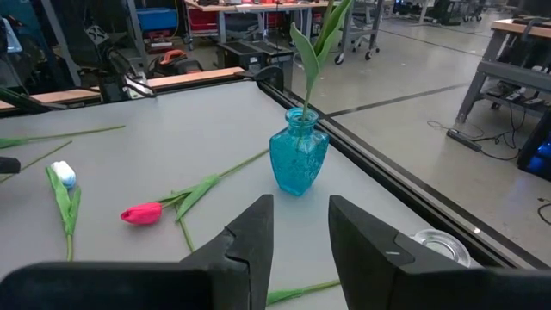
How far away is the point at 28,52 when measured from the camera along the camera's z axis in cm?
207.1

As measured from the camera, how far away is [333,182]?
458mm

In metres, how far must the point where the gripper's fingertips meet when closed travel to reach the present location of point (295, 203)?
0.313

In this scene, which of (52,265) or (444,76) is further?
(444,76)

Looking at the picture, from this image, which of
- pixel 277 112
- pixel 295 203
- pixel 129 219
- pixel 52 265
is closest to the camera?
pixel 52 265

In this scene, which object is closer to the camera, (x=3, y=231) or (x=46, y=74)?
(x=3, y=231)

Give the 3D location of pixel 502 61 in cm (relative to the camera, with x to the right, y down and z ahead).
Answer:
(182.0, -76.6, 222.3)

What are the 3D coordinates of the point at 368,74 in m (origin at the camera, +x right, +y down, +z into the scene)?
(1.104, -0.992, 3.362)

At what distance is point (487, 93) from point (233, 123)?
8.395 ft

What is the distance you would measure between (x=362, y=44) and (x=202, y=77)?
4.183 meters

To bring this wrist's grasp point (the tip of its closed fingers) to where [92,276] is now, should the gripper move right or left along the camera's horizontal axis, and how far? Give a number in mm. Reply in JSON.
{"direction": "left", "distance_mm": 34}

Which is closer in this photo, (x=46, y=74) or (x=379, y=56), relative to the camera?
(x=46, y=74)

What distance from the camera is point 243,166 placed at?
488mm

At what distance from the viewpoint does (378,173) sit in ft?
1.506

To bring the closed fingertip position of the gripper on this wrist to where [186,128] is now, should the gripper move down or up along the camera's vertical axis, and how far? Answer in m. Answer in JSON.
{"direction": "up", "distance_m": 0.076}

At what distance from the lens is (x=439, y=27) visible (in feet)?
17.547

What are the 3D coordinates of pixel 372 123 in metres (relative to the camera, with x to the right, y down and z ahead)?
(0.818, -0.281, 2.384)

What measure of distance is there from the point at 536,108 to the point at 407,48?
268.1 centimetres

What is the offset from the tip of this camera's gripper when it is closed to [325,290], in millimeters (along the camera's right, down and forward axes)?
(42, 130, 197)

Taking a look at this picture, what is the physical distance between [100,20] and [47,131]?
0.253m

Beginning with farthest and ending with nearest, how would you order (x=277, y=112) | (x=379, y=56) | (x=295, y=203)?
(x=379, y=56)
(x=277, y=112)
(x=295, y=203)

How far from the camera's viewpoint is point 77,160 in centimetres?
48.2

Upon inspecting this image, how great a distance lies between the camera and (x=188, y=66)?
72.05 inches

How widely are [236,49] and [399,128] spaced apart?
59.70 inches

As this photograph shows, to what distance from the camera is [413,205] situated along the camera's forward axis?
407 millimetres

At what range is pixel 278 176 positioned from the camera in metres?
0.423

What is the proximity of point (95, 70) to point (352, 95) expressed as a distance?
2571mm
